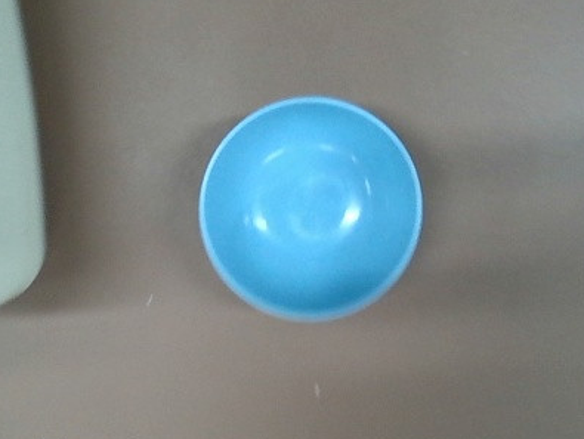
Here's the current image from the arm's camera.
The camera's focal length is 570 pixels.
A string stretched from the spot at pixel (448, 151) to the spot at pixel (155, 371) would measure 0.26 m.
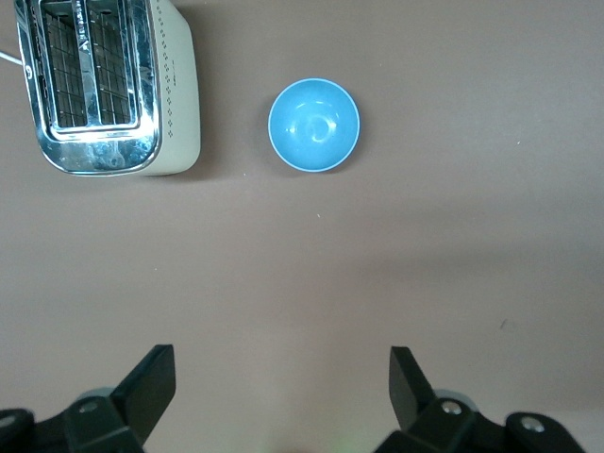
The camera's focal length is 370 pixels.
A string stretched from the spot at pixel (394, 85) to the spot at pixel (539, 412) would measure 0.62 m.
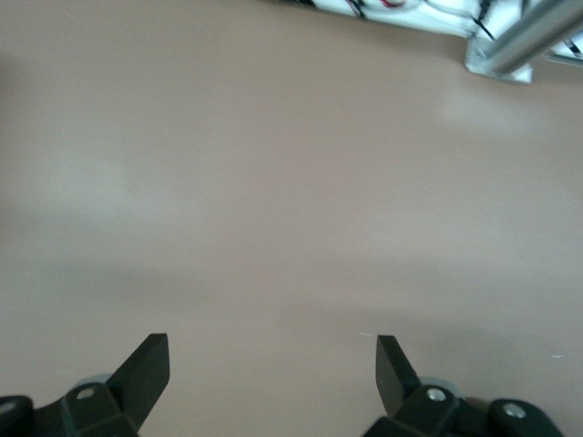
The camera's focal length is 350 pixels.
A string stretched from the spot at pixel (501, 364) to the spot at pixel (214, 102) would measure 0.46 m.
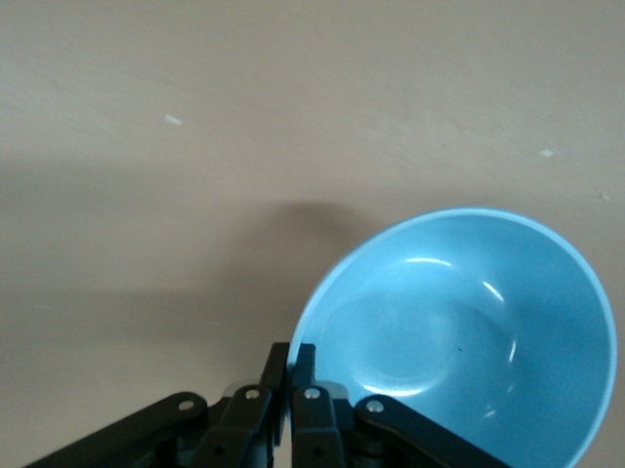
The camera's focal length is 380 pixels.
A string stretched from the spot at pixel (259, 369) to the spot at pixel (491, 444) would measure 0.14 m.
